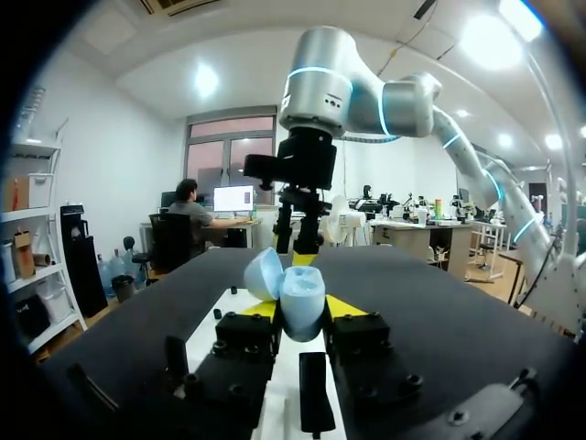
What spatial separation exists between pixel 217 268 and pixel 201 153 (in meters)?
3.150

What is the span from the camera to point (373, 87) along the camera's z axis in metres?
0.217

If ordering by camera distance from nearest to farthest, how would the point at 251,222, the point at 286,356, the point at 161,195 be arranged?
the point at 286,356
the point at 251,222
the point at 161,195

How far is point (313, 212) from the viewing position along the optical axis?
217 millimetres

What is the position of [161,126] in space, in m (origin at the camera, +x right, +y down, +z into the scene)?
(-2.197, -1.538, 2.136)

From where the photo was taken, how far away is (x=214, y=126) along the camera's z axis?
9.180 ft

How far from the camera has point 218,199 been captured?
7.926ft

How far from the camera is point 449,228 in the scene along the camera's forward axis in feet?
4.709

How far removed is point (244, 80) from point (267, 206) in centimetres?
184.0

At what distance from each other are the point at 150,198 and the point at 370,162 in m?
3.335

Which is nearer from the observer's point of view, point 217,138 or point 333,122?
point 333,122

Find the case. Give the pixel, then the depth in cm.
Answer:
(300, 304), 9.7 cm

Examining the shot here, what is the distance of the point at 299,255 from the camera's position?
234 mm

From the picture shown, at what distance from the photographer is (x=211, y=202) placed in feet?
9.343

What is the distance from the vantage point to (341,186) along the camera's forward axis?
2.781 m

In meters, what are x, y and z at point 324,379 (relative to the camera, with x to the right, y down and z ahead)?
(0.018, 0.119, 0.112)

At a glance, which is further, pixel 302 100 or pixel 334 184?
pixel 334 184

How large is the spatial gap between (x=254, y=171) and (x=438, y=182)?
11.825ft
